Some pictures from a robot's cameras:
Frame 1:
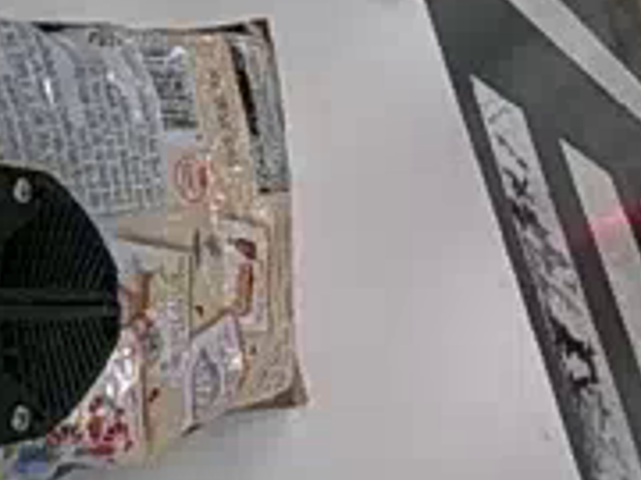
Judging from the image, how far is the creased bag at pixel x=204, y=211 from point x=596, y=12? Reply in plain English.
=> My estimate is 5.81 m.
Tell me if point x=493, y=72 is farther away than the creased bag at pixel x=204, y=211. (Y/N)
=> Y
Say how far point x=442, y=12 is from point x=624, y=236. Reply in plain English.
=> ~1.39 m
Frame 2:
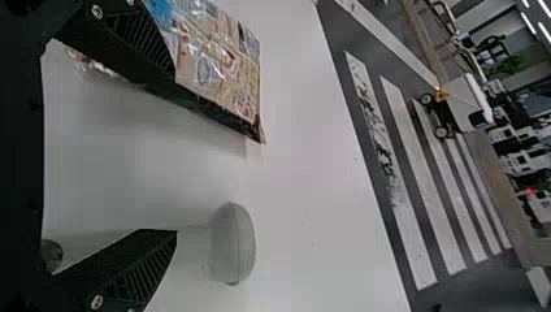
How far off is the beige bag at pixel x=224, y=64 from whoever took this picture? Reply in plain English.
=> Roughly 0.31 m.
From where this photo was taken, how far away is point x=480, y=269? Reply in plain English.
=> Point x=480, y=269 sits about 3.22 m away.
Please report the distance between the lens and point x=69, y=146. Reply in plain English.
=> I'd estimate 0.23 m.
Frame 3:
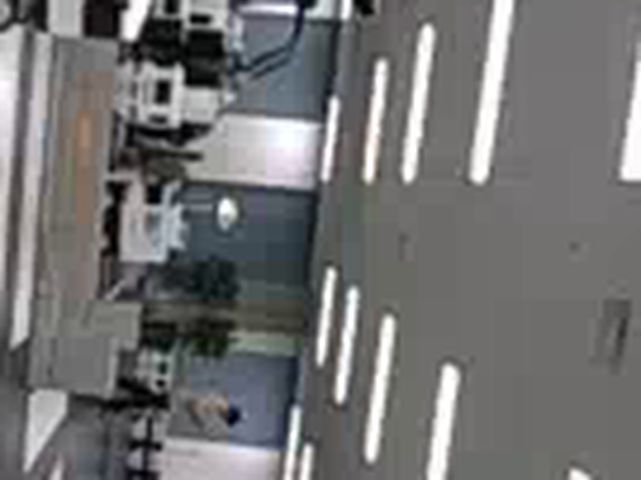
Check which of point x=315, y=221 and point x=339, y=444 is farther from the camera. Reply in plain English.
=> Point x=315, y=221 is the farther one.
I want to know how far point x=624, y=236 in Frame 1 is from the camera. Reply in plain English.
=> Around 3.60 m.
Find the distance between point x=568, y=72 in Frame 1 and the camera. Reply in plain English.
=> 4.14 m from the camera.
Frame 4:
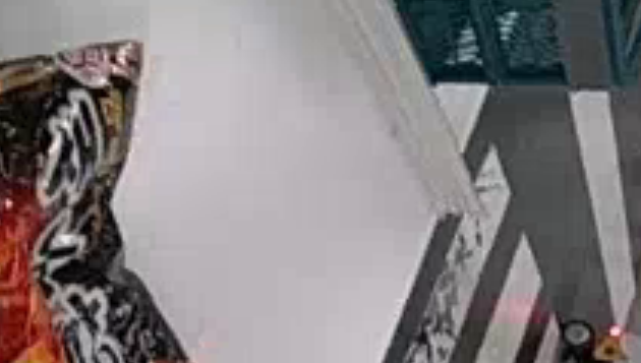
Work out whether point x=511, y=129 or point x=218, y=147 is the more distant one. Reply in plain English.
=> My answer is point x=511, y=129.
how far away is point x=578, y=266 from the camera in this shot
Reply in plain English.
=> That's 4.53 m.
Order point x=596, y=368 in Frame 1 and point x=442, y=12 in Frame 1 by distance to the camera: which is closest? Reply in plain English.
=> Going with point x=596, y=368 in Frame 1.
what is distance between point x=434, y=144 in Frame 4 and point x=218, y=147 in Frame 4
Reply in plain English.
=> It's about 0.25 m.
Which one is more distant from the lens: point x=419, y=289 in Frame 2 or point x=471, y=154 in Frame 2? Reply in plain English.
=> Point x=471, y=154 in Frame 2 sits farther back.
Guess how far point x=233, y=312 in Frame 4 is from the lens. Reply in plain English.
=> Approximately 0.43 m.
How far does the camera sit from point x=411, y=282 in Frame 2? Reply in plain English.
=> It's roughly 2.03 m from the lens.
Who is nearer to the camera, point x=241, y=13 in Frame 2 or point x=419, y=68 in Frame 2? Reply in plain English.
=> Point x=241, y=13 in Frame 2 is nearer.
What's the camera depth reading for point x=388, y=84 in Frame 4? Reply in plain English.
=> I'd estimate 0.54 m.
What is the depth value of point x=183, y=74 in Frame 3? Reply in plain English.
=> About 9.75 m from the camera.
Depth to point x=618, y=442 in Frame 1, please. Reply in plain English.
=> It's 2.50 m away.
